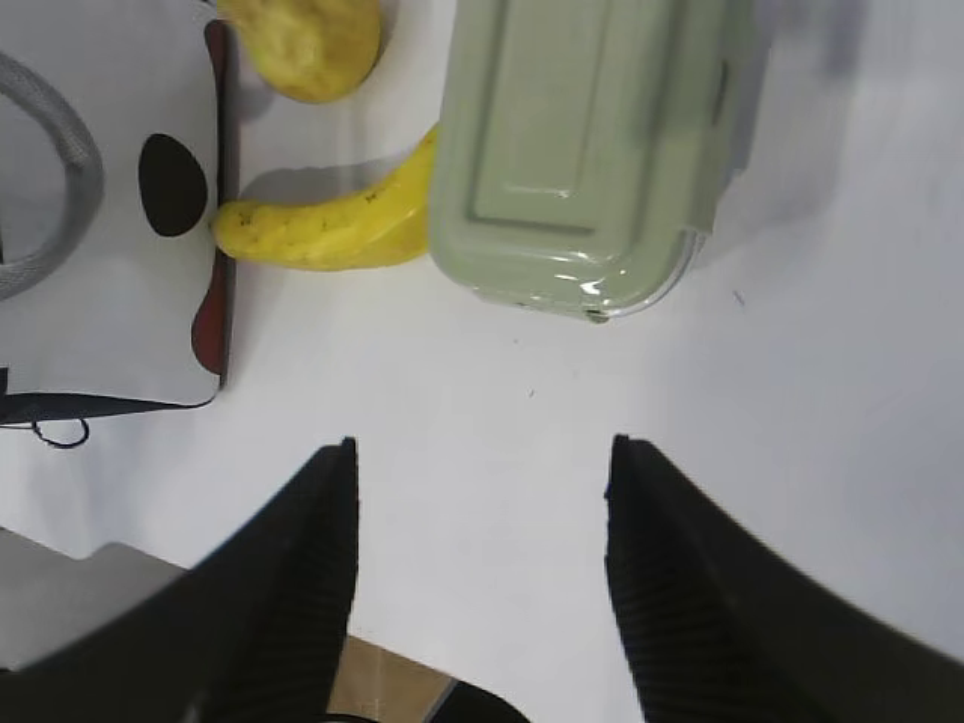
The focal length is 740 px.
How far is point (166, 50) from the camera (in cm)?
38.6
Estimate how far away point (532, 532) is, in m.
0.321
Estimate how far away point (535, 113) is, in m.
0.247
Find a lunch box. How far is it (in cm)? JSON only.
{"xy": [580, 149], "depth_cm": 23.8}
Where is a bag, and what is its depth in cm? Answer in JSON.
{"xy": [107, 302], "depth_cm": 35.8}
